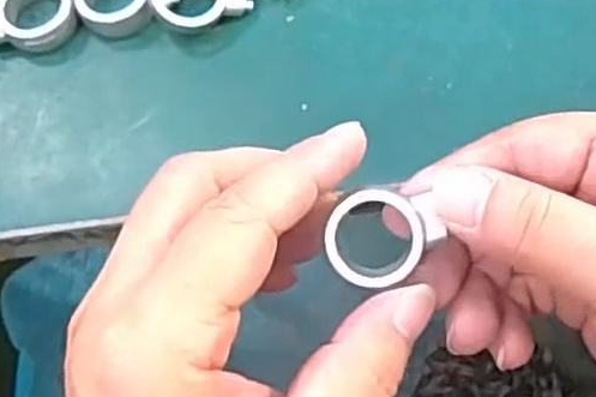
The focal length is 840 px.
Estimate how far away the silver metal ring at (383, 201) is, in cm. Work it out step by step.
Edges: (322, 239), (446, 239)
Real size ≈ 3.2 cm
Apparent size = 446 − 322 = 124 px
Depth = focal length × real size / apparent size = 840 × 3.2 / 124 = 21.7 cm
